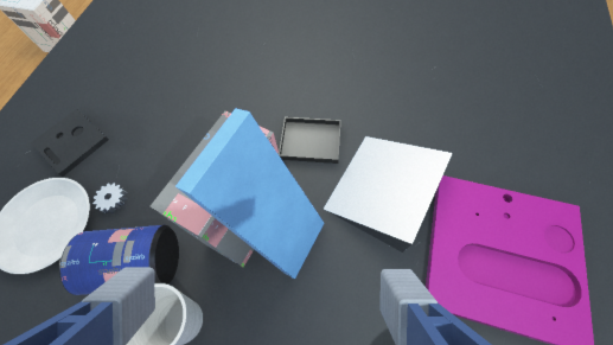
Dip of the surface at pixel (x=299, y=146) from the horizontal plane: 0 degrees
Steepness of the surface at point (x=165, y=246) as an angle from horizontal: 90 degrees
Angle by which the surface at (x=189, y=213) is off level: 0 degrees
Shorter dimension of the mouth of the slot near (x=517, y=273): 0.048 m
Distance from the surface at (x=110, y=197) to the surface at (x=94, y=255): 0.133 m
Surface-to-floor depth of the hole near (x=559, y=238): 0.003 m
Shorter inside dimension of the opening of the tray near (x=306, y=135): 0.066 m
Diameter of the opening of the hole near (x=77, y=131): 0.020 m
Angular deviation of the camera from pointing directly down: 25 degrees
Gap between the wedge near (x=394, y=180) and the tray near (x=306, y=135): 0.015 m
